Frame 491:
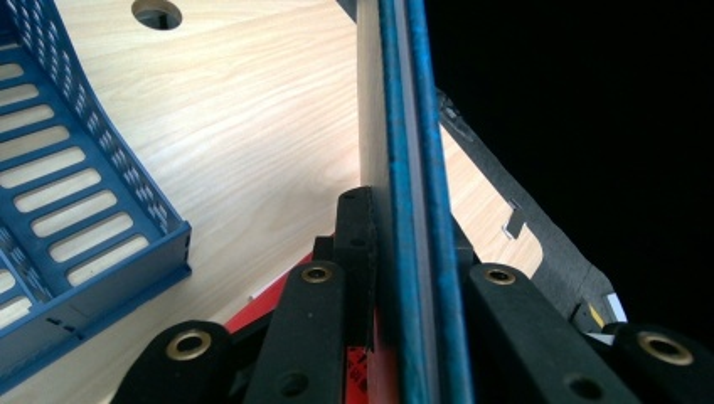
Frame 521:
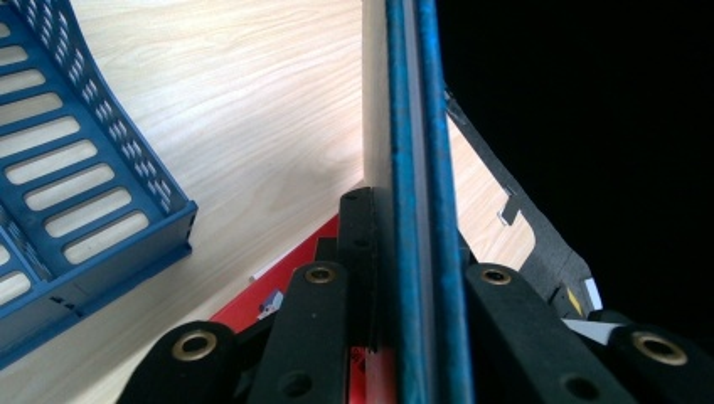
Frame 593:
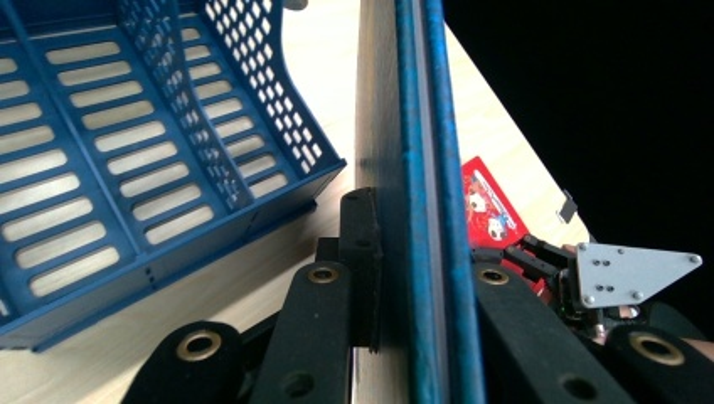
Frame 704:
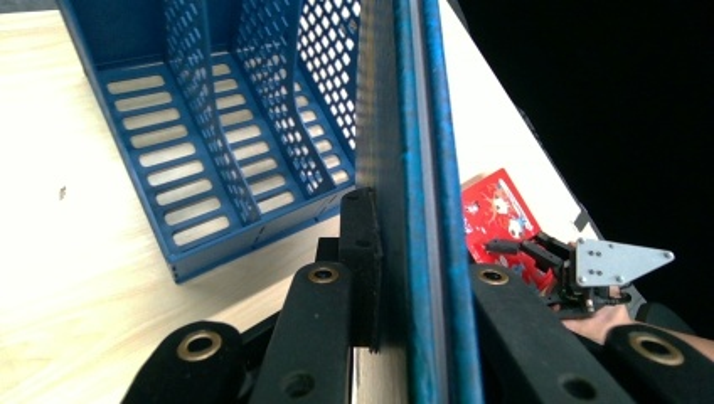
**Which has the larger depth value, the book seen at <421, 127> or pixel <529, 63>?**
That would be pixel <529, 63>.

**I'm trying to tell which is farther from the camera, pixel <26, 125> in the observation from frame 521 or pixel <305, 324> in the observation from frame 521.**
That's pixel <26, 125> in the observation from frame 521.

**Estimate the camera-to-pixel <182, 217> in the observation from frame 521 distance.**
Approximately 0.225 m.

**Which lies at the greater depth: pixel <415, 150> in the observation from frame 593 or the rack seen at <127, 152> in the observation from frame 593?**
The rack seen at <127, 152> in the observation from frame 593, by depth.

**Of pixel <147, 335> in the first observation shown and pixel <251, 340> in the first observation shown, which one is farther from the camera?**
The farther one is pixel <147, 335> in the first observation shown.

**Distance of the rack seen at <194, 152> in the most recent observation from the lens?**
Estimated at 0.420 m.

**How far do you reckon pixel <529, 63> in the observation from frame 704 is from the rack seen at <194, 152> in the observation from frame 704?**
That's roughly 1.156 m.

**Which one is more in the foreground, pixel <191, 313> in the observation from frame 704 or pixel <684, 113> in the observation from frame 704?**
Pixel <191, 313> in the observation from frame 704 is nearer the lens.

